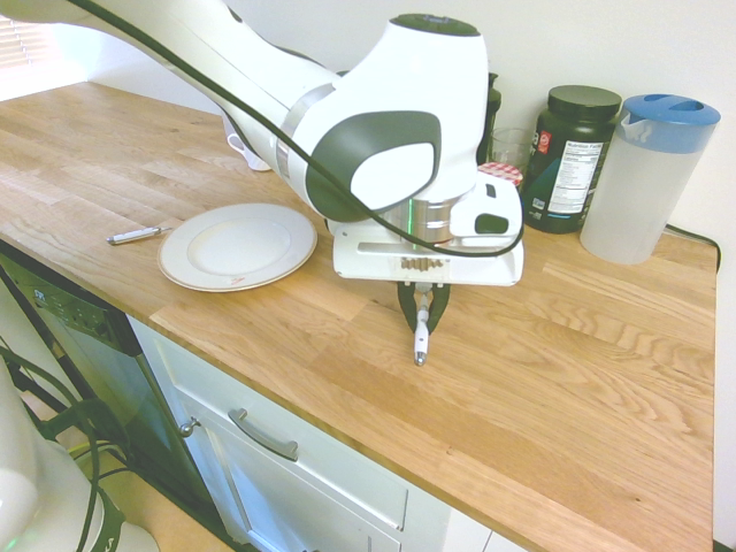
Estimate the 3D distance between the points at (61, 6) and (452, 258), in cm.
35.4
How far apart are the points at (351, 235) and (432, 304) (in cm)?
13.2
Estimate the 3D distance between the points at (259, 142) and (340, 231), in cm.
12.9
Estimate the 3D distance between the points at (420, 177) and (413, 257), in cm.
14.3
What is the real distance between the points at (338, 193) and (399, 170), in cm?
4.7
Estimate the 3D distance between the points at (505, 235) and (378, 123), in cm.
18.4
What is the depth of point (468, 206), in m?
0.395
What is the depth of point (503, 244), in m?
0.434
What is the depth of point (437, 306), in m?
0.518
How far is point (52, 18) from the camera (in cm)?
20.7
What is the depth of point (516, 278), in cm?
46.3
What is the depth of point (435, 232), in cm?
40.9
